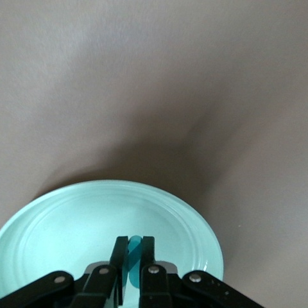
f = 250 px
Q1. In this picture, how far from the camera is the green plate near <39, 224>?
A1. About 19.7 cm from the camera.

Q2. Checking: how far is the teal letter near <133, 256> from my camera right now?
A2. 14.7 cm.

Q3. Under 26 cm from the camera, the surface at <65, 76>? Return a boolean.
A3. True

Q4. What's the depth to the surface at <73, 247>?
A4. About 21.2 cm.

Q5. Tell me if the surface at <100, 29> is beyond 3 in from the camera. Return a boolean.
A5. True

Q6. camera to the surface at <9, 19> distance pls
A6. The camera is 15.8 cm from the surface at <9, 19>.

